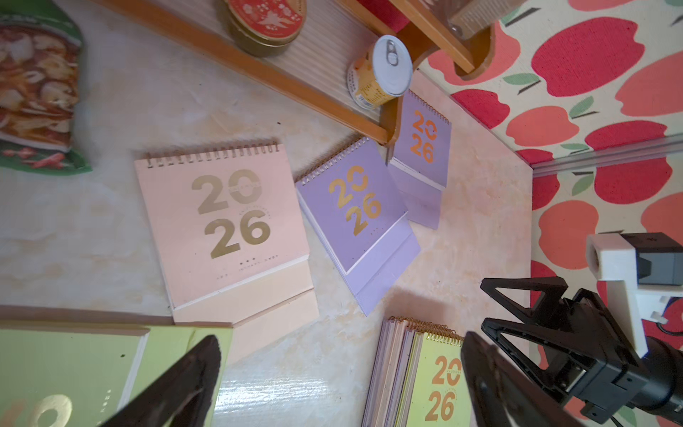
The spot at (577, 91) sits 19.9 in from the camera.
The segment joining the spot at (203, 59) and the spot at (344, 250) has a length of 11.0 in.
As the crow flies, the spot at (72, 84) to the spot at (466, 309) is 25.6 in.
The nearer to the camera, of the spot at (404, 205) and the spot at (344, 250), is the spot at (344, 250).
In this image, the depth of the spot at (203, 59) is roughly 10.5 in.
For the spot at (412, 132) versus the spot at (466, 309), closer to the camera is the spot at (412, 132).
